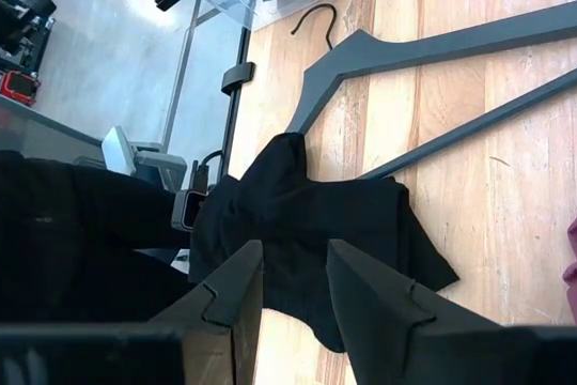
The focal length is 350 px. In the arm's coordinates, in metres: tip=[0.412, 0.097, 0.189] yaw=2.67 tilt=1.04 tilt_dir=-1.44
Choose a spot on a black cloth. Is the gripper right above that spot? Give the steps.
Black cloth: pixel (276, 208)
Where the gripper would land: (463, 305)
Offset right in the picture ≈ -0.120 m
Offset up in the picture ≈ 0.087 m
Picture right, in the arm's axes = (cos(yaw), sin(yaw)) = (cos(2.67), sin(2.67)) = (-0.891, 0.454)
Picture up, in the arm's axes = (-sin(yaw), cos(yaw)) = (-0.454, -0.891)
Move = offset right · picture right + offset up · picture up = -0.120 · (-0.891, 0.454) + 0.087 · (-0.454, -0.891) = (0.067, -0.132) m
Goal = tip + move = (0.412, 0.097) + (0.067, -0.132) = (0.479, -0.035) m
Distance to move = √(0.067² + (-0.132)²) = 0.148 m
Lined up (within 0.02 m)? 0.148 ≥ 0.02, so no
